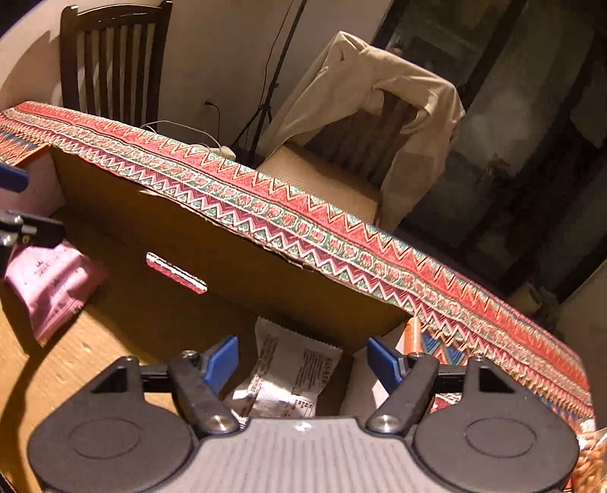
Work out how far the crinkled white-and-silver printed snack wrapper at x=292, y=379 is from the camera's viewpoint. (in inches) 6.5 inches or so.
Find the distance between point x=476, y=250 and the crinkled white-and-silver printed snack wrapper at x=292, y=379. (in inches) roughly 79.3 inches
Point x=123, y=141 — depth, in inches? Somewhere near 11.5 inches.
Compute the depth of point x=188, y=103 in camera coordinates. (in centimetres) Its depth is about 100.5 centimetres.
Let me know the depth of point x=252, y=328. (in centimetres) Maybe 19.6 centimetres.
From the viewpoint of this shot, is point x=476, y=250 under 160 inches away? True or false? true
